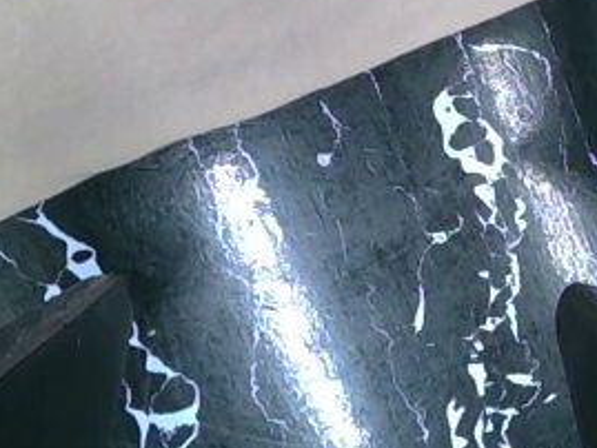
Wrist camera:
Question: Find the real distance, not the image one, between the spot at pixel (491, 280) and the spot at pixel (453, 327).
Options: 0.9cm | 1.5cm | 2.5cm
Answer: 2.5cm

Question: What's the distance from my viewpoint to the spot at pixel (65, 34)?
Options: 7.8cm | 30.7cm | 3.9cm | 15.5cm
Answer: 30.7cm

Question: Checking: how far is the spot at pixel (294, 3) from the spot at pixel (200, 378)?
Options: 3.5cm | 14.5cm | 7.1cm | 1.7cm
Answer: 14.5cm

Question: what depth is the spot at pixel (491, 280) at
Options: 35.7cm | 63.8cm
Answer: 35.7cm

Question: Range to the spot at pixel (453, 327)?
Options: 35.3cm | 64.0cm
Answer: 35.3cm

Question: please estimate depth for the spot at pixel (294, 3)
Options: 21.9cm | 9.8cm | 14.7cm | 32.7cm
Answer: 32.7cm

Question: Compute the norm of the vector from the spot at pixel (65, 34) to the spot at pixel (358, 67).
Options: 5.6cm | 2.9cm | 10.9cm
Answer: 10.9cm

